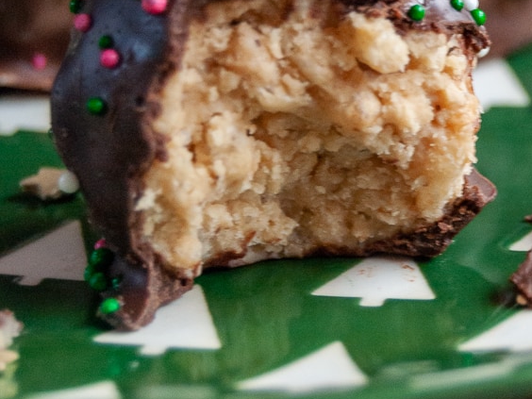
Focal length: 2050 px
how far away is the bitten chocolate truffle at 263,89 from the camera in this shot
Give it in meters. Digits only.

0.18

